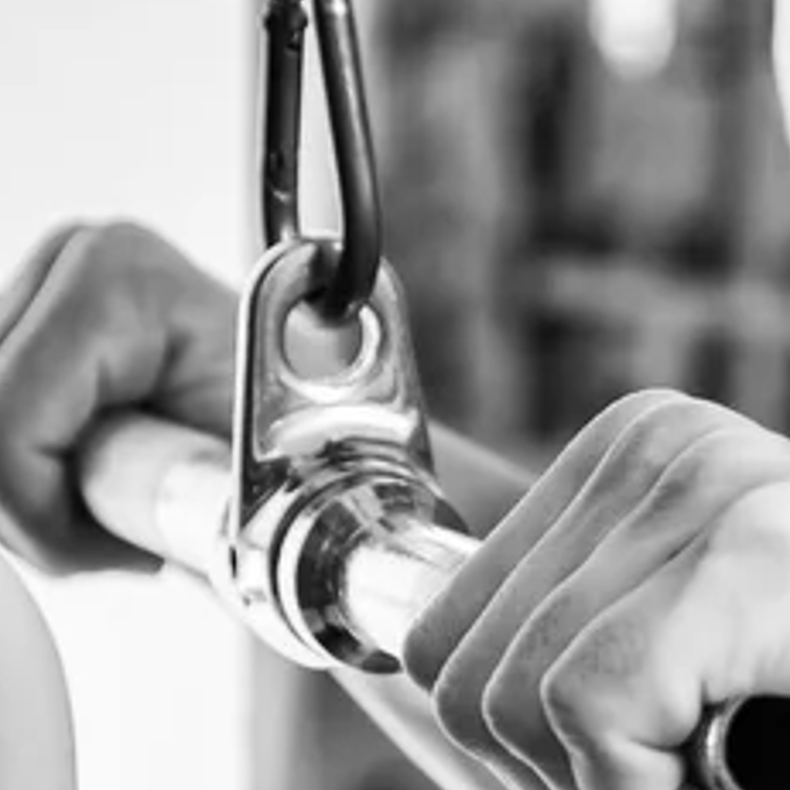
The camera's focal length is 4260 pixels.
Q1. farther from camera: point (18, 733) or point (124, 312)? Answer in a sentence.
A1. Given point (18, 733) and point (124, 312), the farther one from the lens is point (124, 312).

Q2. Identify the one closer to the camera: point (648, 473) or the cable attachment at (333, 473). Answer in a sentence.
A2. In the comparison between point (648, 473) and the cable attachment at (333, 473), the closer to the camera is point (648, 473).

Q3. depth of point (497, 600)
Answer in a sentence.
A3. Point (497, 600) appears at a camera distance of 29.0 inches.

Q4. Tell me how far it is between point (18, 733) and the cable attachment at (333, 473). Answer in a sentence.
A4. The segment joining point (18, 733) and the cable attachment at (333, 473) has a length of 4.7 inches.

Q5. Please determine how far apart point (124, 312) and point (648, 473) are. Answer in a sentence.
A5. The vector from point (124, 312) to point (648, 473) has a length of 15.8 inches.

